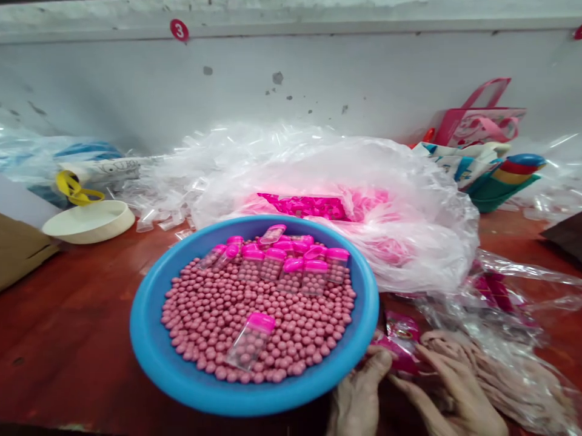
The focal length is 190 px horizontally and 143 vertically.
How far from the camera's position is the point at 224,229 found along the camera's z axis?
37.8cm

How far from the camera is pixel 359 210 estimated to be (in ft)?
1.31

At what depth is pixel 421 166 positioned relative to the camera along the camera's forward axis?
0.31 m

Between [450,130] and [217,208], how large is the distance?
0.80 meters

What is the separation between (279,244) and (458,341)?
0.32m

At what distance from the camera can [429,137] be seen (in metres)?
0.67

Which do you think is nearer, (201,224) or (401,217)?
(401,217)

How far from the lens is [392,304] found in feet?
1.13

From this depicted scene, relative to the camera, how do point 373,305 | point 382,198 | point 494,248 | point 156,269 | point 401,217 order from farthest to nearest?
point 494,248 → point 382,198 → point 401,217 → point 156,269 → point 373,305

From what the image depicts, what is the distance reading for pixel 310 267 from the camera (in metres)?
0.33

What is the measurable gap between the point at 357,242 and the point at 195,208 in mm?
368

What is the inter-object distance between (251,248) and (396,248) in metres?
0.26

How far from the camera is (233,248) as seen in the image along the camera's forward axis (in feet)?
1.08

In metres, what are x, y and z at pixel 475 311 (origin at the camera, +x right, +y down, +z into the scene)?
(0.281, 0.189, 0.294)

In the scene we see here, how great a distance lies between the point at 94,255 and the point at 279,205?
0.47m

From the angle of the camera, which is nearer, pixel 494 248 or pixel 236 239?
pixel 236 239

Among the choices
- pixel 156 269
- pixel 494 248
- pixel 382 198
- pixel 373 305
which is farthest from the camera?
pixel 494 248

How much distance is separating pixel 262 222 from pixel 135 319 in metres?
0.26

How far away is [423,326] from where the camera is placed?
0.32 metres

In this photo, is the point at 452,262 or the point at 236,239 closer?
the point at 452,262

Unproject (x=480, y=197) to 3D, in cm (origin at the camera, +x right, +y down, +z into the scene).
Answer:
(53.3, -7.8, 53.8)

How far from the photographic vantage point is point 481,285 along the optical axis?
342 mm

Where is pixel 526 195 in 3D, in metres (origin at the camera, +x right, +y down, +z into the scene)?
(0.763, -0.096, 0.621)
